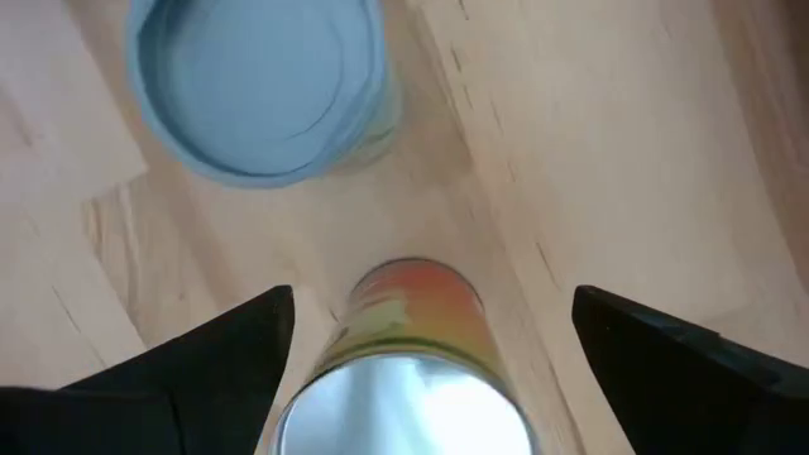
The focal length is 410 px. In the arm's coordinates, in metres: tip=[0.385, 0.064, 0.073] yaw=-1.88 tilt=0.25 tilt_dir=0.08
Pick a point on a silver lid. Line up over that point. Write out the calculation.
Silver lid: pixel (400, 403)
Going straight down, the gripper lands at: (442, 248)
Error right in the image ≈ -0.009 m
Error up in the image ≈ -0.021 m
Image right, in the arm's axes = (cos(yaw), sin(yaw)) = (cos(-1.88), sin(-1.88)) = (-0.304, -0.953)
Image up, in the arm's axes = (-sin(yaw), cos(yaw)) = (0.953, -0.304)
Move = error right * image right + error up * image up = -0.009 * (-0.304, -0.953) + (-0.021) * (0.953, -0.304) = (-0.017, 0.015) m
Goal = tip + move = (0.385, 0.064) + (-0.017, 0.015) = (0.368, 0.079) m
Length of the move = sqrt((-0.017)^2 + 0.015^2) = 0.023 m
Lined up before moving (within 0.02 m)? 0.023 >= 0.02, so no
